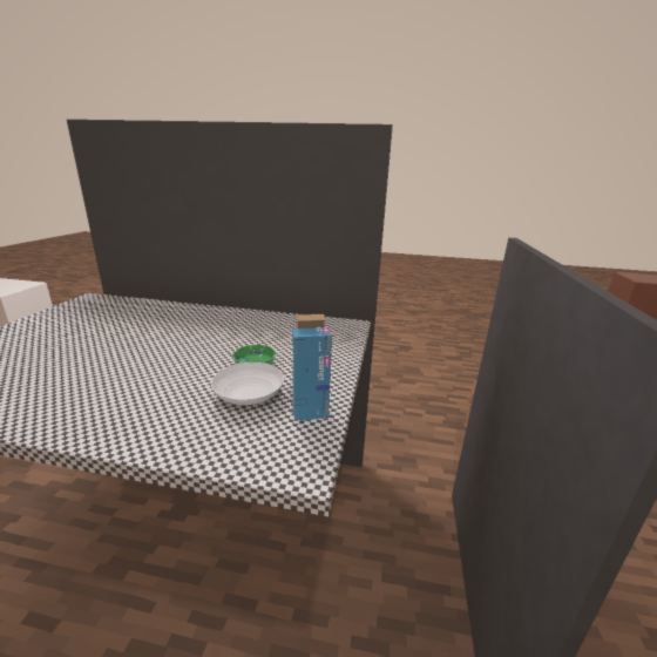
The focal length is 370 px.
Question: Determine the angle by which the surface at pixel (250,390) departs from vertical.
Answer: 88 degrees

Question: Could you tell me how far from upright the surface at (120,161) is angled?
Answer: 0 degrees

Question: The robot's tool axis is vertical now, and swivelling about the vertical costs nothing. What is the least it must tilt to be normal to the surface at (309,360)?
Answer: 90 degrees

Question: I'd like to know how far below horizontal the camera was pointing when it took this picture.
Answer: 23 degrees

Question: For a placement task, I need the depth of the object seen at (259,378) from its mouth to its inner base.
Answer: 32mm

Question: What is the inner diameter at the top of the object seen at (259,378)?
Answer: 128mm

